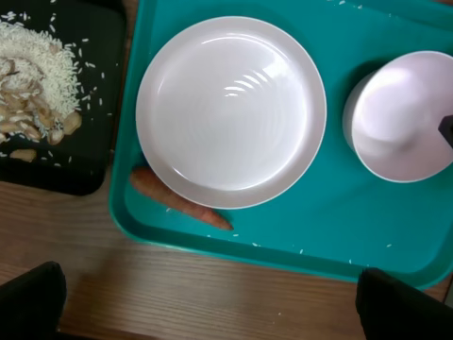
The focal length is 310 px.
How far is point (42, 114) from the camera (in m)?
0.300
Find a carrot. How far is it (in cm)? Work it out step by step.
Location: (147, 183)
Edge pixels: (132, 172), (216, 227)
Span in pixels = sqrt((216 - 132)**2 + (227 - 172)**2) = 100 px
True span ~ 10.8 cm
Depth = focal length * true span / span in pixels = 310 * 10.8 / 100 = 33.5 cm
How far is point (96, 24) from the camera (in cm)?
28.8
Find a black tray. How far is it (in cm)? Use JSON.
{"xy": [92, 20], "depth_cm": 28.7}
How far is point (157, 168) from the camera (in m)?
0.311
